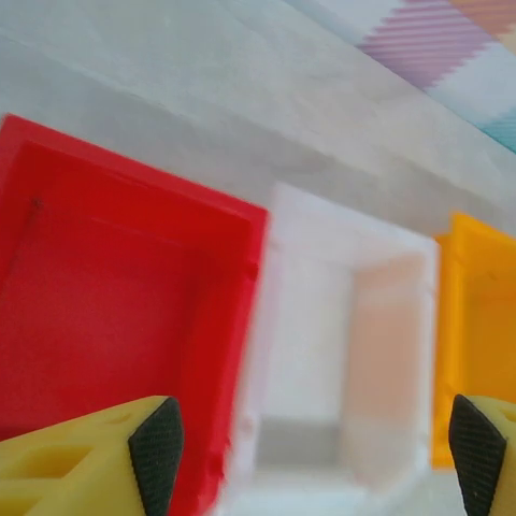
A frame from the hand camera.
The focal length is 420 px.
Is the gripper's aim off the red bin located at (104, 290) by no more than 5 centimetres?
no
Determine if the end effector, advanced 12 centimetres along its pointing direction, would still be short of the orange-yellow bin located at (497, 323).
yes
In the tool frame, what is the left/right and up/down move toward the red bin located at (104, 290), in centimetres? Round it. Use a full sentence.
The alignment correction needed for the red bin located at (104, 290) in the gripper's own frame is 12 centimetres left and 5 centimetres down.
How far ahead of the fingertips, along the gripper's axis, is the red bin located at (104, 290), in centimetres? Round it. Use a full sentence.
The remaining forward travel before the fingers are even with the red bin located at (104, 290) is 14 centimetres.
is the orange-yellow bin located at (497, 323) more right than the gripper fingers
yes
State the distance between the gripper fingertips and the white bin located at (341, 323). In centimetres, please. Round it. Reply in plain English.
Straight-line range from the fingertips to the white bin located at (341, 323): 23 centimetres.
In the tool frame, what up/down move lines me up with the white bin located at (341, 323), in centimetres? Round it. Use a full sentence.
In the tool frame, the vertical correction needed to align with the white bin located at (341, 323) is 11 centimetres down.
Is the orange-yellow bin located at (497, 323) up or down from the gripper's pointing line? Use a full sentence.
In the tool frame, the vertical direction toward the orange-yellow bin located at (497, 323) is down.
